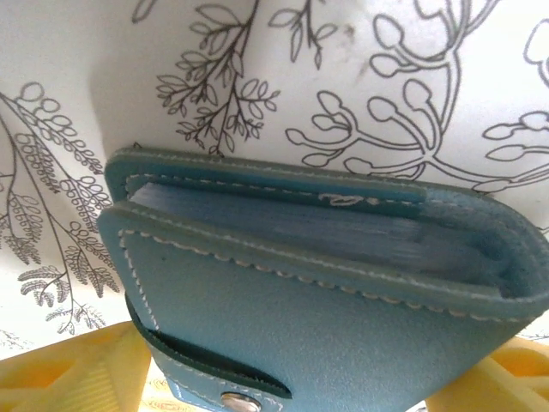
What is the distance that the fingertips are from the credit cards at 300,228, in metres?

0.050 m.

What is the distance that the fingertips are from the card holder at 327,325, in metres?

0.041 m.

